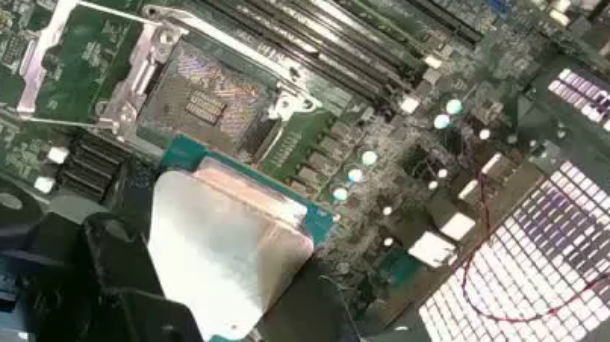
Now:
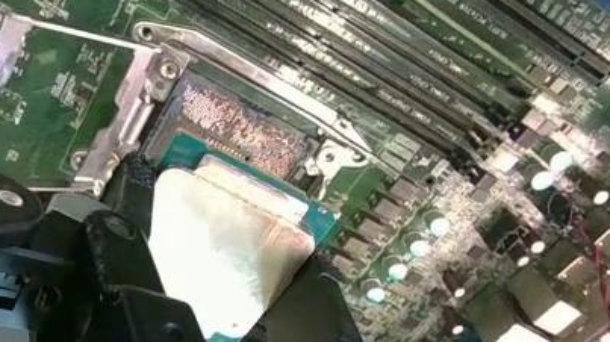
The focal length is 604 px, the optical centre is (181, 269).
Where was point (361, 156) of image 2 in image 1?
[308, 104]
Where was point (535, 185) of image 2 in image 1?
[436, 125]
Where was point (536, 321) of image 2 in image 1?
[444, 231]
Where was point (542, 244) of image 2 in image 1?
[445, 171]
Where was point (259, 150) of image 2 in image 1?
[234, 99]
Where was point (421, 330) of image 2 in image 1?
[363, 246]
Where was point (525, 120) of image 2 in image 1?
[425, 76]
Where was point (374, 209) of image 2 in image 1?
[320, 144]
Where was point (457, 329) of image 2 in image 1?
[388, 241]
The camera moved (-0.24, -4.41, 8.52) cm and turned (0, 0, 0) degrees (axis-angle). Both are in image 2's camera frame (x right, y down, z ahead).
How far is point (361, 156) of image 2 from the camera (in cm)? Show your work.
Same point in image 1: (308, 104)
Lens distortion: small
With the camera's turn undone = (308, 104) rotated by (0, 0, 0) degrees = (308, 104)
Parallax in x = 308 − 361 = -53 px
Pixels from centre = 308 − 181 = 127 px
Depth = (focal length × move right − pixels from centre × move ahead) / parallax = (604 × (-0.24) − 127 × 8.52) / (-53) = (-144.96 − 1082.04) / (-53) = -1227 / (-53) = 23.2 cm
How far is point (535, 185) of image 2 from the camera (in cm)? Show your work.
Same point in image 1: (436, 125)
Lens distortion: small
With the camera's turn undone = (436, 125) rotated by (0, 0, 0) degrees = (436, 125)
Parallax in x = 436 − 535 = -99 px
Pixels from centre = 436 − 181 = 255 px
Depth = (focal length × move right − pixels from centre × move ahead) / parallax = (604 × (-0.24) − 255 × 8.52) / (-99) = (-144.96 − 2172.6) / (-99) = -2317.56 / (-99) = 23.4 cm
